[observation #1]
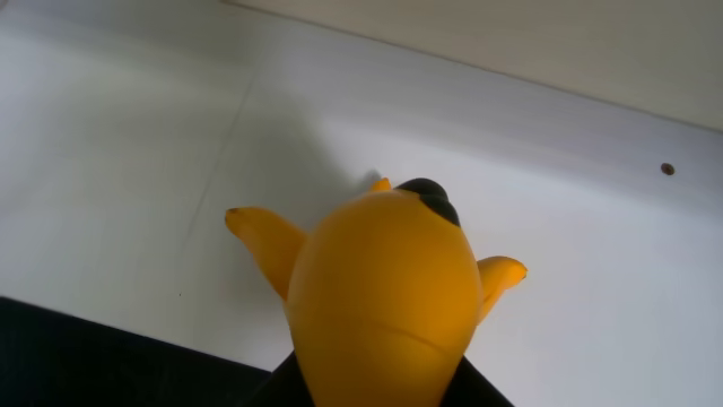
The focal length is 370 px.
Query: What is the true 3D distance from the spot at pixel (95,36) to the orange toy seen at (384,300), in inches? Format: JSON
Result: {"answer_in": 9.4}
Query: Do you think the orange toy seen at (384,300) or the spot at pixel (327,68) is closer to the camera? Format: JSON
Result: {"answer": "orange toy seen at (384,300)"}
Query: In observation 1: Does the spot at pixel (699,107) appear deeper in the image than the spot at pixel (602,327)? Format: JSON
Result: {"answer": true}
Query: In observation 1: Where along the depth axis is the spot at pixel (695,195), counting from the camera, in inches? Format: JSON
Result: {"answer_in": 7.8}
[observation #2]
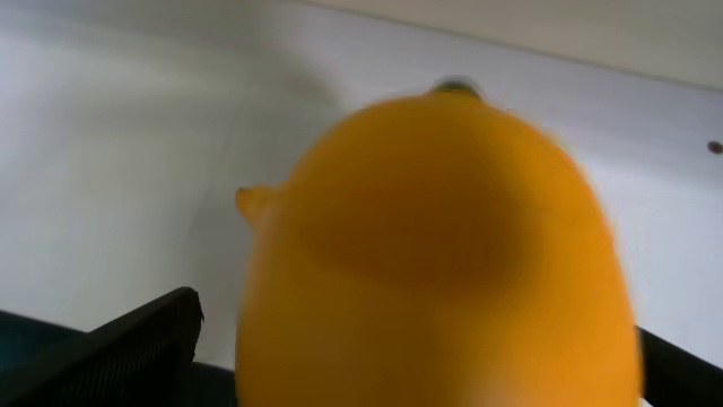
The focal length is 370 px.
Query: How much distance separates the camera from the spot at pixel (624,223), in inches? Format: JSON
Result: {"answer_in": 6.6}
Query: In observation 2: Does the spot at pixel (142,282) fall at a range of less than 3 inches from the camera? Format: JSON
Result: {"answer": false}
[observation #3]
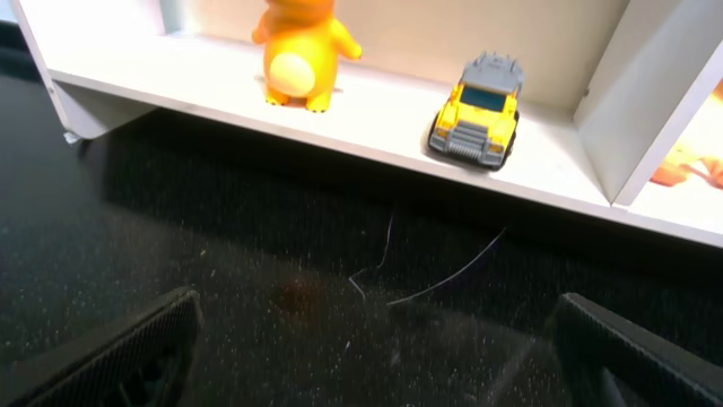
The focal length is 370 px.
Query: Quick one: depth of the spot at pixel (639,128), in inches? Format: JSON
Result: {"answer_in": 10.1}
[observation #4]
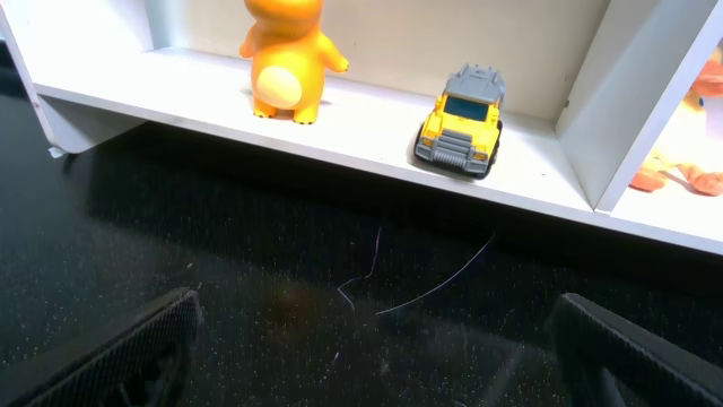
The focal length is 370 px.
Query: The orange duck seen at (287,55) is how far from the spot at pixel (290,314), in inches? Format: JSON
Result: {"answer_in": 8.3}
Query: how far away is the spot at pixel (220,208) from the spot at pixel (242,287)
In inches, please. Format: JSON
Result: {"answer_in": 4.3}
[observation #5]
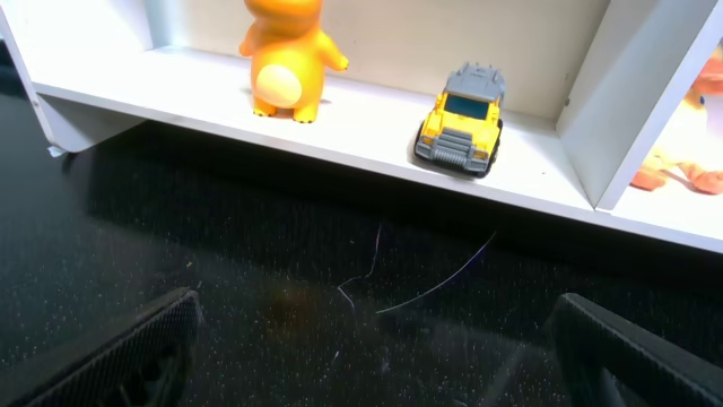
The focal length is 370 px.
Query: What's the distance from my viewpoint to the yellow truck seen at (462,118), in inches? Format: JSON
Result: {"answer_in": 11.0}
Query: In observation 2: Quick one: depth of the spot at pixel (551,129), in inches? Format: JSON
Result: {"answer_in": 7.1}
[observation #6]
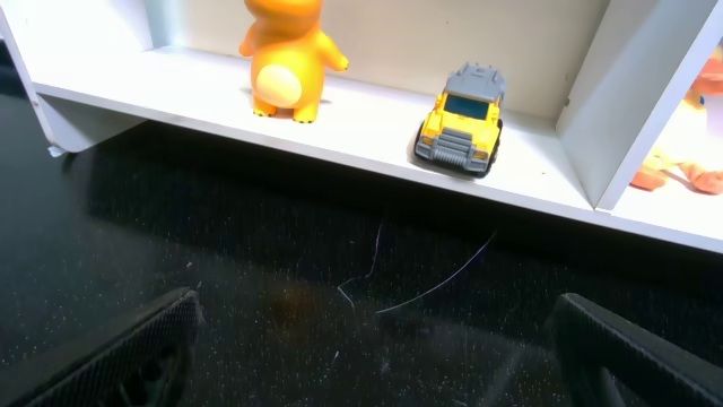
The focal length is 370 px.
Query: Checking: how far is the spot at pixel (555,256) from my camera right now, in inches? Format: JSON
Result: {"answer_in": 14.2}
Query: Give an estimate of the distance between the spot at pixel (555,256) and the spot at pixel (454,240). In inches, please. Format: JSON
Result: {"answer_in": 3.9}
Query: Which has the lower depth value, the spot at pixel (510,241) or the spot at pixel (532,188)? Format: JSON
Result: {"answer": "spot at pixel (532,188)"}
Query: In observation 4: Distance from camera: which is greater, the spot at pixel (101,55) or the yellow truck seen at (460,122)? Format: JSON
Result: {"answer": "spot at pixel (101,55)"}
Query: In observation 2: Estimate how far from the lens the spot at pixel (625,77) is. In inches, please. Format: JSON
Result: {"answer_in": 7.5}
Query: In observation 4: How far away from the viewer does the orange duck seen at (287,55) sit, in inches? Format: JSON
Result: {"answer_in": 12.0}
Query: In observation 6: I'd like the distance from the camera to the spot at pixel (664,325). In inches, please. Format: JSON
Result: {"answer_in": 11.9}
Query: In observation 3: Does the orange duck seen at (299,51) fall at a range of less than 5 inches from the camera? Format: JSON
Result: {"answer": false}
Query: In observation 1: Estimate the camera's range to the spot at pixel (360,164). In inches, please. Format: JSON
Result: {"answer_in": 7.6}
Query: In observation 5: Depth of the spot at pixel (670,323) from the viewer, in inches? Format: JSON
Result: {"answer_in": 12.0}
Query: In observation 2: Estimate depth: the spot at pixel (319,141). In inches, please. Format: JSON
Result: {"answer_in": 7.0}
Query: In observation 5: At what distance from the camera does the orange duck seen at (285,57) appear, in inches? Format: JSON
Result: {"answer_in": 12.0}
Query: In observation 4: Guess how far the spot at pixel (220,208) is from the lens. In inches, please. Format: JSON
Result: {"answer_in": 14.6}
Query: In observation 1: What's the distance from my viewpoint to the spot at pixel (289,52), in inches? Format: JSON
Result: {"answer_in": 8.4}
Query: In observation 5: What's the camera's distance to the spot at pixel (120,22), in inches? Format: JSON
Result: {"answer_in": 17.0}
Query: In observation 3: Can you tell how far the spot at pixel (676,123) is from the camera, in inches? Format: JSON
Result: {"answer_in": 9.0}
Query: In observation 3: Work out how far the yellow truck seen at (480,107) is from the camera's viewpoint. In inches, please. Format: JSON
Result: {"answer_in": 10.8}
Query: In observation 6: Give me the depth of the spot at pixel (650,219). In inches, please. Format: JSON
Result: {"answer_in": 10.5}
